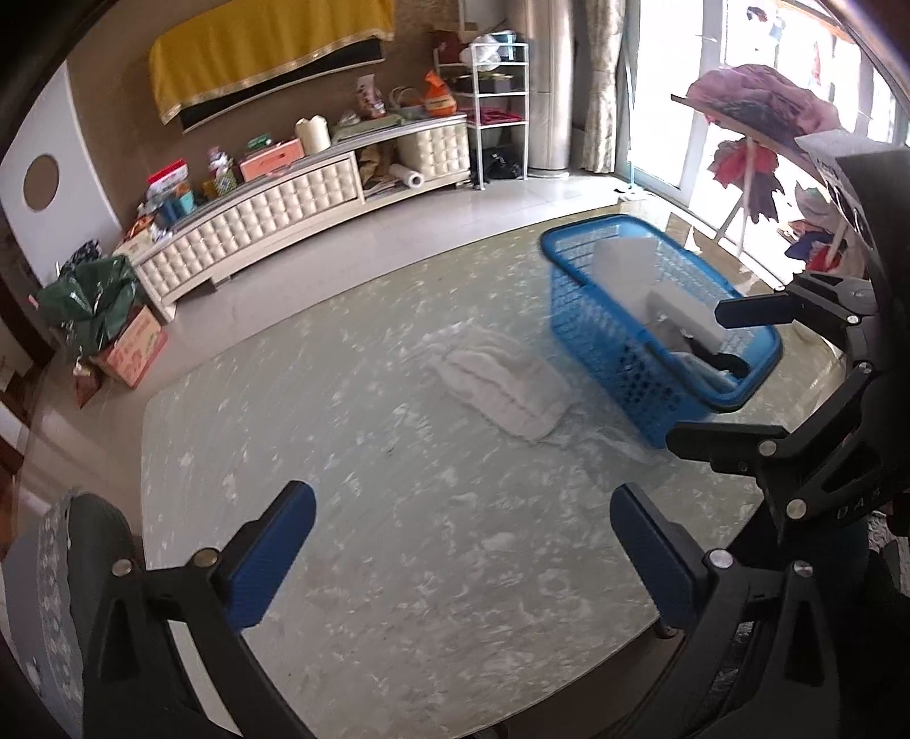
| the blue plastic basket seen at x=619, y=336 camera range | 28.1 centimetres |
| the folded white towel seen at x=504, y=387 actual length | 14.0 centimetres |
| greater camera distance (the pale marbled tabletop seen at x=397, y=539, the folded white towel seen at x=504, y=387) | The folded white towel |
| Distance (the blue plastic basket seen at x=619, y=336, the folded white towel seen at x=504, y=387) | 12.6 centimetres |
